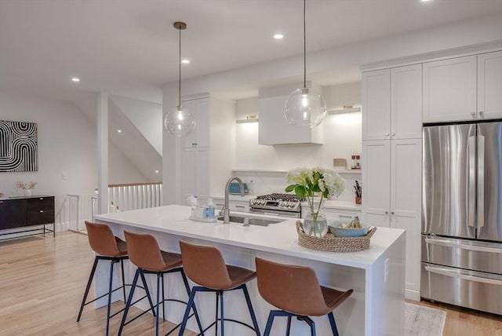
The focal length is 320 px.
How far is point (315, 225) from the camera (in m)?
1.950
